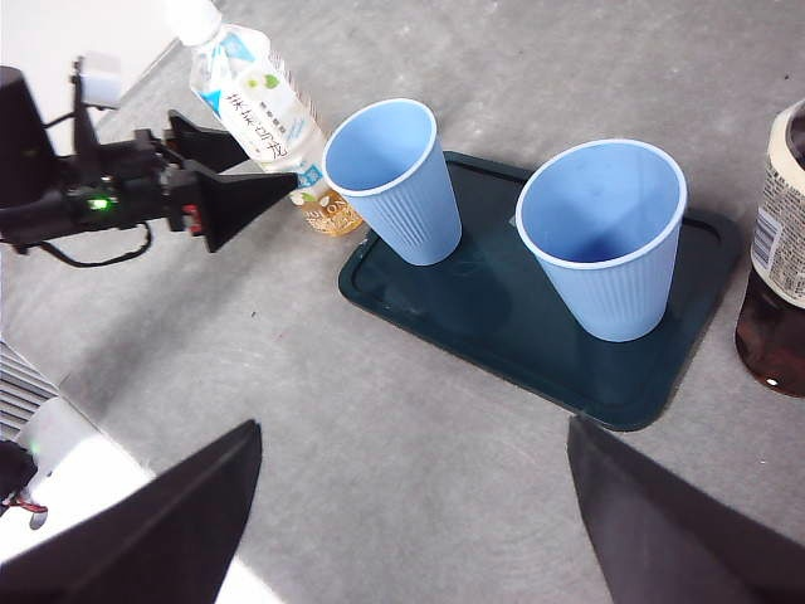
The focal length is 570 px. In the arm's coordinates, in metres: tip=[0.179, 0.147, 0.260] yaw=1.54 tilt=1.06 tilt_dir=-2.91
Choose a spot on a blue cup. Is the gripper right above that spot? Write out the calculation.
Blue cup: pixel (384, 157)
Going straight down, the gripper lands at: (598, 603)
Gap right in the image ≈ -0.087 m
Gap up in the image ≈ 0.285 m
Image right, in the arm's axes = (cos(yaw), sin(yaw)) = (cos(1.54), sin(1.54)) = (0.031, 1.000)
Image up, in the arm's axes = (-sin(yaw), cos(yaw)) = (-1.000, 0.031)
Move = gap right · image right + gap up · image up = -0.087 · (0.031, 1.000) + 0.285 · (-1.000, 0.031) = (-0.288, -0.078) m
New position = tip + move = (0.179, 0.147) + (-0.288, -0.078) = (-0.109, 0.069) m
Distance to move = √((-0.288)² + (-0.078)²) = 0.298 m
Lined up (within 0.02 m)? 0.298 ≥ 0.02, so no
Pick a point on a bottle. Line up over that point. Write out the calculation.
Bottle: pixel (242, 78)
Going straight down, the gripper lands at: (598, 603)
Gap right in the image ≈ -0.149 m
Gap up in the image ≈ 0.297 m
Image right, in the arm's axes = (cos(yaw), sin(yaw)) = (cos(1.54), sin(1.54)) = (0.031, 1.000)
Image up, in the arm's axes = (-sin(yaw), cos(yaw)) = (-1.000, 0.031)
Move = gap right · image right + gap up · image up = -0.149 · (0.031, 1.000) + 0.297 · (-1.000, 0.031) = (-0.302, -0.140) m
New position = tip + move = (0.179, 0.147) + (-0.302, -0.140) = (-0.123, 0.007) m
Distance to move = √((-0.302)² + (-0.140)²) = 0.333 m
Lined up before moving (within 0.02 m)? 0.333 ≥ 0.02, so no
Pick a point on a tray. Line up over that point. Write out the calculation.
Tray: pixel (484, 305)
Going straight down, the gripper lands at: (598, 603)
Gap right in the image ≈ -0.042 m
Gap up in the image ≈ 0.193 m
Image right, in the arm's axes = (cos(yaw), sin(yaw)) = (cos(1.54), sin(1.54)) = (0.031, 1.000)
Image up, in the arm's axes = (-sin(yaw), cos(yaw)) = (-1.000, 0.031)
Move = gap right · image right + gap up · image up = -0.042 · (0.031, 1.000) + 0.193 · (-1.000, 0.031) = (-0.194, -0.036) m
New position = tip + move = (0.179, 0.147) + (-0.194, -0.036) = (-0.015, 0.111) m
Distance to move = √((-0.194)² + (-0.036)²) = 0.197 m
Lined up before moving (within 0.02 m)? 0.197 ≥ 0.02, so no
